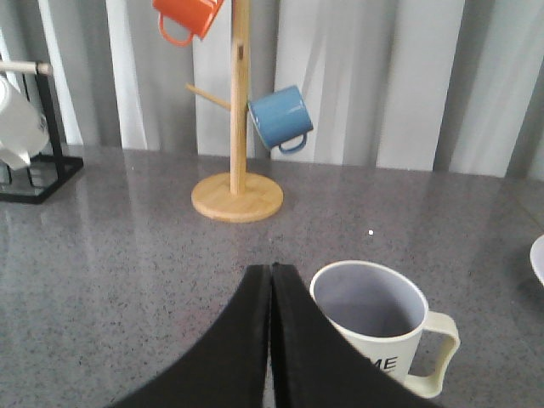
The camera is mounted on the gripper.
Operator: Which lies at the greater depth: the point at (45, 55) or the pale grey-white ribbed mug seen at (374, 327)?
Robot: the point at (45, 55)
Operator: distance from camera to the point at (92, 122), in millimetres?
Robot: 769 millimeters
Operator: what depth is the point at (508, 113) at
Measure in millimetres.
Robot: 664 millimeters
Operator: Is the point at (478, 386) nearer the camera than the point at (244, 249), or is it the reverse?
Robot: the point at (478, 386)
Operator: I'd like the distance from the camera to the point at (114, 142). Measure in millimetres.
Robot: 791 millimeters
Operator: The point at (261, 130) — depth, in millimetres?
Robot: 531 millimeters
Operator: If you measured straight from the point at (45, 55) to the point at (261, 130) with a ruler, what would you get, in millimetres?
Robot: 457 millimeters
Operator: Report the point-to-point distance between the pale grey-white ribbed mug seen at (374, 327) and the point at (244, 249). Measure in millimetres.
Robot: 196 millimeters
